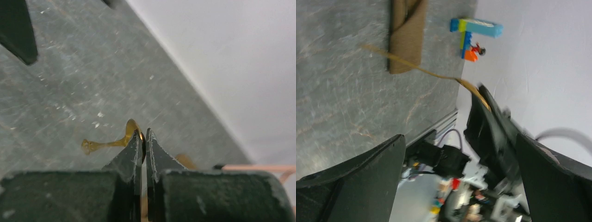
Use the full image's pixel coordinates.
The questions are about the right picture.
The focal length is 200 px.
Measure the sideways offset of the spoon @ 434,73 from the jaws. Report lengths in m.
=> 0.072 metres to the left
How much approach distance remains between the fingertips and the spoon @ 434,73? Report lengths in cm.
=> approximately 34.8 centimetres
